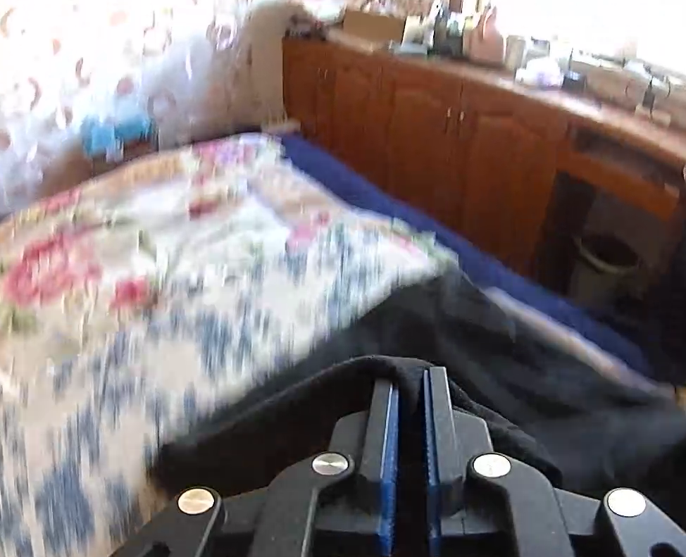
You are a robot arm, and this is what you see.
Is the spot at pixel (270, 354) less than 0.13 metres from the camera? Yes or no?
No.

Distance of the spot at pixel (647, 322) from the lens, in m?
0.620

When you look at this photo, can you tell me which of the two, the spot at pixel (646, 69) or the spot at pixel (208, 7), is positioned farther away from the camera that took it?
spot at pixel (208, 7)

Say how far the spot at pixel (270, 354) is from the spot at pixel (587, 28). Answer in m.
1.436

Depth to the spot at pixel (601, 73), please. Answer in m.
1.035

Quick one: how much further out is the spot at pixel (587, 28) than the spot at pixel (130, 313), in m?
0.433

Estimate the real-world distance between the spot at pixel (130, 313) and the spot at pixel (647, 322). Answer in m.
0.873

